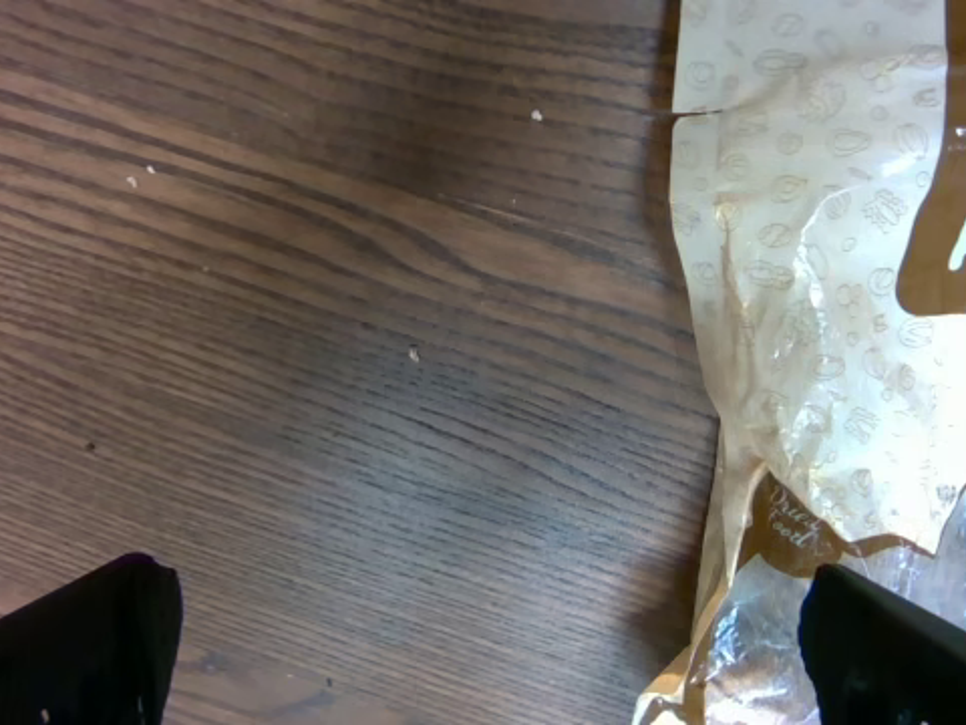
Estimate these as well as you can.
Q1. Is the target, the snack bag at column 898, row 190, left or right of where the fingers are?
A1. Right

